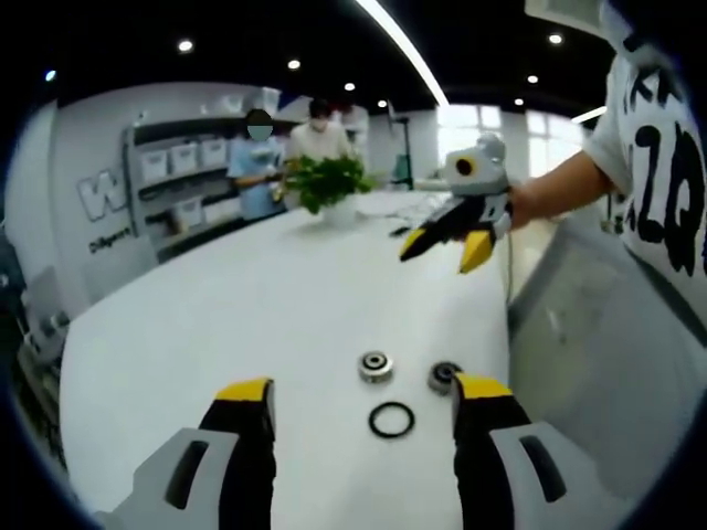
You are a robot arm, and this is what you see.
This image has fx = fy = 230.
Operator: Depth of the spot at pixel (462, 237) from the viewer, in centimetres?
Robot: approx. 31 centimetres
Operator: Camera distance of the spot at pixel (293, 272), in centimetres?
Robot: approx. 57 centimetres
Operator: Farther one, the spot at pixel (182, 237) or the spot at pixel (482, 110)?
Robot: the spot at pixel (482, 110)
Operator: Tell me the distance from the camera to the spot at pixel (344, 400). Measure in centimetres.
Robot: approx. 24 centimetres
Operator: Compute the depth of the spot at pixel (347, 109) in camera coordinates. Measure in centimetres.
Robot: approx. 384 centimetres
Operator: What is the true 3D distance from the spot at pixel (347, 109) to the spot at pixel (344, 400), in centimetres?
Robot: approx. 491 centimetres
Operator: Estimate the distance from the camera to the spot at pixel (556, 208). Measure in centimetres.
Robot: approx. 27 centimetres
